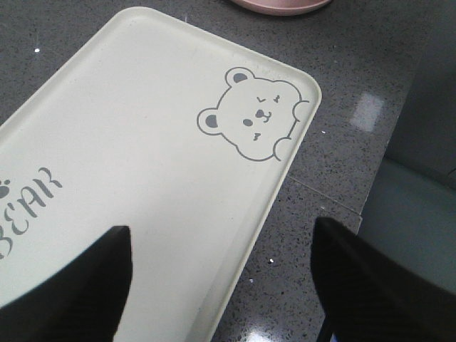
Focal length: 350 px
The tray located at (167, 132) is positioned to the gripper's left.
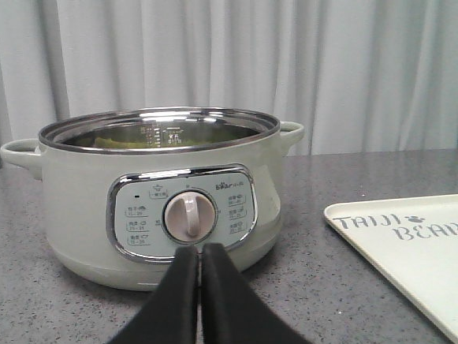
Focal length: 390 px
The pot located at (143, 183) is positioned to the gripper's left.
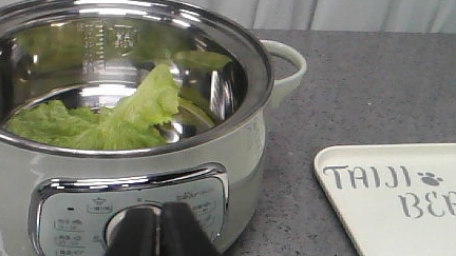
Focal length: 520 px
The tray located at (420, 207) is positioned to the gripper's right.
